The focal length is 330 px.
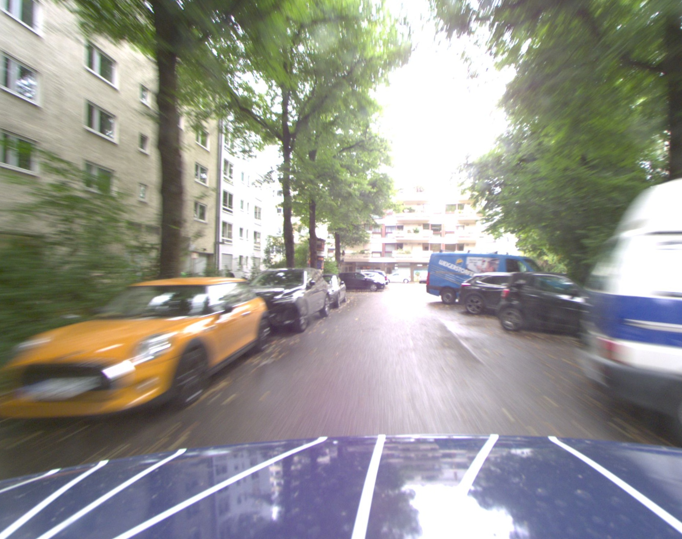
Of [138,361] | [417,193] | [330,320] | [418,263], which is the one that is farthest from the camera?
[418,263]

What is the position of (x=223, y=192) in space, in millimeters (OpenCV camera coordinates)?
(-9454, -6359, 28944)

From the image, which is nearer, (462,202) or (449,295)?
(449,295)

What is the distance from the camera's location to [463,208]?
42.7 m

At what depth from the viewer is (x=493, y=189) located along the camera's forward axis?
18368mm

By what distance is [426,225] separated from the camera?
50412 mm

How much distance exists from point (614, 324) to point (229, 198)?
30.5 meters

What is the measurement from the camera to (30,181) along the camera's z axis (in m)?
14.5

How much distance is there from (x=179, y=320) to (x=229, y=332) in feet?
3.44

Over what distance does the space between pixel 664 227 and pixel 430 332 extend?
20.7ft

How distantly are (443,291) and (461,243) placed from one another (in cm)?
3783

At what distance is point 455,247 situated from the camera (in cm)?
5129

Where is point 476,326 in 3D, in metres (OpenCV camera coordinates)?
(3.90, 1.63, 9.10)

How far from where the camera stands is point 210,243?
27234 millimetres

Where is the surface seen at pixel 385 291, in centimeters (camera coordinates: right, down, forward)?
(349, 162, 2495)

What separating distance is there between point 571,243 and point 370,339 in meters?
11.4

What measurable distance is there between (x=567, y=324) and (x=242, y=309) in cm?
697

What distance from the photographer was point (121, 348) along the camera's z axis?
3.84 meters

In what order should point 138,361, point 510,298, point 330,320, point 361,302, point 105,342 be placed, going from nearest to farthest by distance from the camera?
1. point 138,361
2. point 105,342
3. point 510,298
4. point 330,320
5. point 361,302

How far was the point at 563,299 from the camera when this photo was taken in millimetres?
7189

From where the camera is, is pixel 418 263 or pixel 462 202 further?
pixel 418 263

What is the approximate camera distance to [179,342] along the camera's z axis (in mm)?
4077

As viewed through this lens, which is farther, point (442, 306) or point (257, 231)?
point (257, 231)
